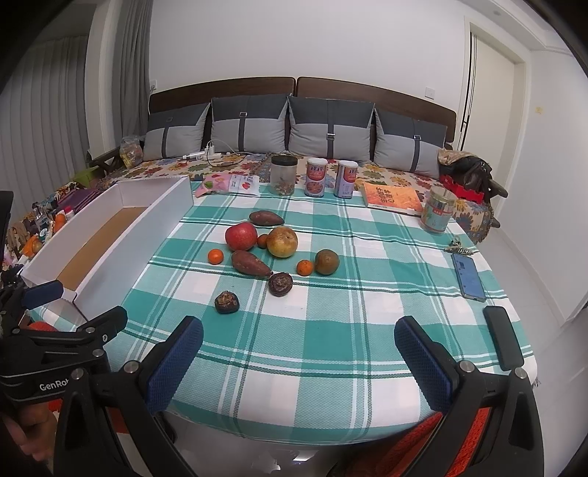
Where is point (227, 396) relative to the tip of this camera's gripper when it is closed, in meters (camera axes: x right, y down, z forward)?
(-0.093, 0.153, 0.115)

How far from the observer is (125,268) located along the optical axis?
0.35 meters

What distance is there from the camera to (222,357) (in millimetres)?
288

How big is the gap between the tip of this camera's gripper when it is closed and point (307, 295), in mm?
269

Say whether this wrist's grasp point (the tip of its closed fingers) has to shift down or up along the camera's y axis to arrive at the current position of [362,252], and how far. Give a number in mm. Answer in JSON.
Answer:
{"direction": "up", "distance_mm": 35}

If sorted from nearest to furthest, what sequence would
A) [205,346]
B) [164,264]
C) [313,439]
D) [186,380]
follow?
1. [313,439]
2. [186,380]
3. [205,346]
4. [164,264]

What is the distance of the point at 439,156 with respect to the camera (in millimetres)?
1245

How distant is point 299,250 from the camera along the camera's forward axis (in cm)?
49.7

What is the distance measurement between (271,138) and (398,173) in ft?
2.84

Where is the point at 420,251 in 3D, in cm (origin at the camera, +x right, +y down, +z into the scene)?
(31.4, -0.2, 51.5)

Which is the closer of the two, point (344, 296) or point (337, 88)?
point (344, 296)

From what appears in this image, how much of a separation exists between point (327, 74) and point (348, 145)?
609mm

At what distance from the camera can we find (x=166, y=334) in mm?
305

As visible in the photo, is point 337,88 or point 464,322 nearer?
point 464,322

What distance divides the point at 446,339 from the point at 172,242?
0.62 m

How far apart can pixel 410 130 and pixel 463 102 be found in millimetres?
787

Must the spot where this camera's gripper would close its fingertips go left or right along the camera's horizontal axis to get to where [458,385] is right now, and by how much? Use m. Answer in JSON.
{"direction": "right", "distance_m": 0.057}

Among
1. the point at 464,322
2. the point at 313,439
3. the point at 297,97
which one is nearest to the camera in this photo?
the point at 313,439

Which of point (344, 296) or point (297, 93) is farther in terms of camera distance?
point (297, 93)

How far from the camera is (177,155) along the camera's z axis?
1.37 m

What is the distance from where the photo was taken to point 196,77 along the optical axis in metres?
1.27

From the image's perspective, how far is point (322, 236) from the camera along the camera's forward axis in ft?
1.77

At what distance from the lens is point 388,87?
126.1 cm

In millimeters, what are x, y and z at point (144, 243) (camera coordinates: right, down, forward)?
(-329, -19, 407)

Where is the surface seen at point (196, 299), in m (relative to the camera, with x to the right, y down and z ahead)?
(-0.179, 0.085, 0.368)

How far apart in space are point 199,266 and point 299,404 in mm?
325

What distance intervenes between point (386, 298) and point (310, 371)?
0.664 feet
